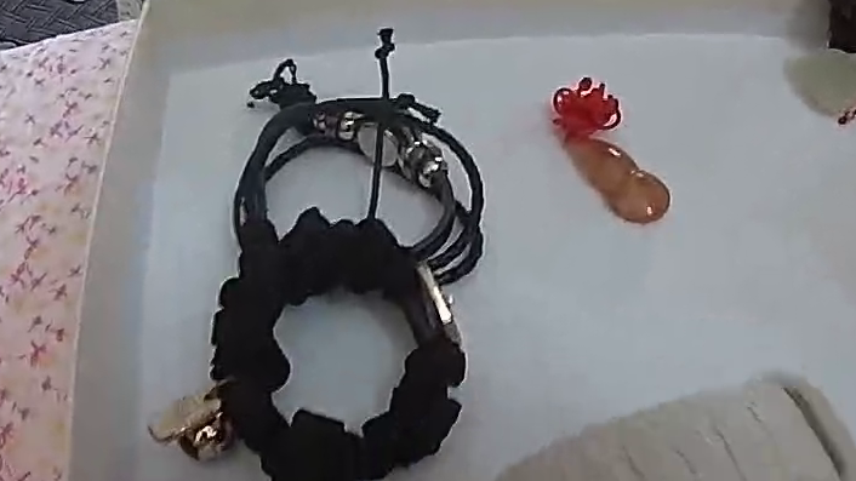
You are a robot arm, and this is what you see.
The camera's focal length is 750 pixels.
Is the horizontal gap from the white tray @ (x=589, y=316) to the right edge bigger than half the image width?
no
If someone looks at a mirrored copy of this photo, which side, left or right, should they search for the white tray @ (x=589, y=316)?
left
